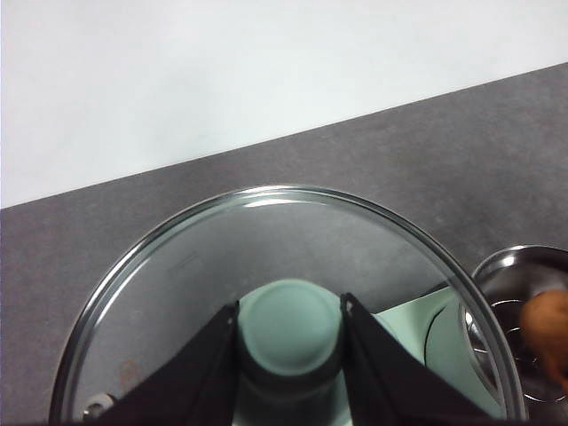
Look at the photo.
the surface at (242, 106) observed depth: 54.0 cm.
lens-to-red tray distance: No red tray visible.
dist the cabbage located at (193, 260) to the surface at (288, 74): No cabbage in view.
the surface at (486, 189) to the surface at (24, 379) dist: 58.7 cm.
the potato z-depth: 30.0 cm.
